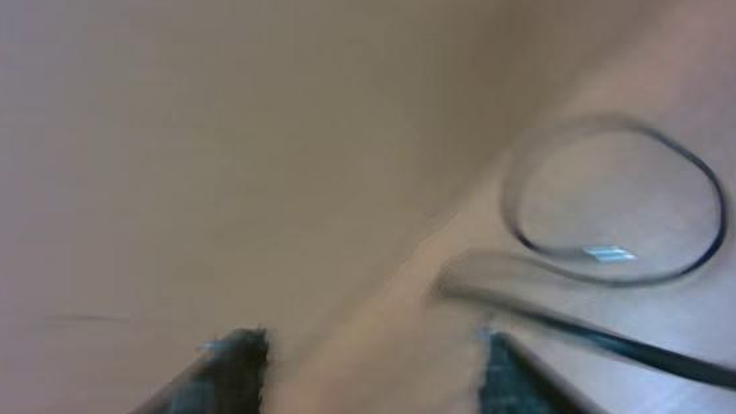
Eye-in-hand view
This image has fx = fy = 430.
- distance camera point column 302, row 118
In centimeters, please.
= 33.9
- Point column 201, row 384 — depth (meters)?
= 0.068
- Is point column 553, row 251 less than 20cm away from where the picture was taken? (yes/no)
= No
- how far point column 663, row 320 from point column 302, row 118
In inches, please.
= 12.4
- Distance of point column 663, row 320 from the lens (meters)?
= 0.316
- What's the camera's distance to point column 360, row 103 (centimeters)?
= 34.8
